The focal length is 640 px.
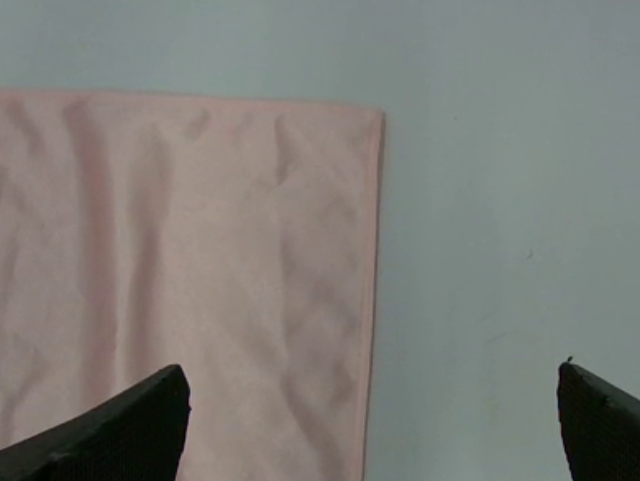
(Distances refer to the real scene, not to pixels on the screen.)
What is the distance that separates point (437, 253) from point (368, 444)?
11.6cm

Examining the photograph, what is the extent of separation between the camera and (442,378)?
0.354m

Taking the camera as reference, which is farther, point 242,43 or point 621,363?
point 242,43

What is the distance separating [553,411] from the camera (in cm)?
34.2

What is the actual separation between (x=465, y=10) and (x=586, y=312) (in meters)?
0.211

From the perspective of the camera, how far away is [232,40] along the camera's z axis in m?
0.431

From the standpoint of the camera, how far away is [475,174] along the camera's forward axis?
15.25 inches

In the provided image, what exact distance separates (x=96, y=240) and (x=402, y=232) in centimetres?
18.3

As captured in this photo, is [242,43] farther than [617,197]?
Yes

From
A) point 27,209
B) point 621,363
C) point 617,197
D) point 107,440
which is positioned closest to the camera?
point 107,440

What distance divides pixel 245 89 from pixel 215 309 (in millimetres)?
143

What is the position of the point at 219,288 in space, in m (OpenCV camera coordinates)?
(-0.058, 0.028, 0.379)

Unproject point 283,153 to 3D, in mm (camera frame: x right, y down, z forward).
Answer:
(-22, -53, 401)

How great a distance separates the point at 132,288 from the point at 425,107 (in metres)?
0.209

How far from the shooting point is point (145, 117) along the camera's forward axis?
418 mm

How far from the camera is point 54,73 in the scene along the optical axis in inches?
17.17

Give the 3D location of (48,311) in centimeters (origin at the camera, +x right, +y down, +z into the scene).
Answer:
(-15.7, 4.1, 38.4)

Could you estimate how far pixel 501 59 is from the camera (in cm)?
40.9

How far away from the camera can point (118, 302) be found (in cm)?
38.1

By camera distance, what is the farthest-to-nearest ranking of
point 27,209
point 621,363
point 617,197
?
point 27,209, point 617,197, point 621,363

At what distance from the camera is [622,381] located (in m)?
0.343

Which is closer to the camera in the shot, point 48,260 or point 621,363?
point 621,363

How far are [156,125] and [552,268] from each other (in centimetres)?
25.7
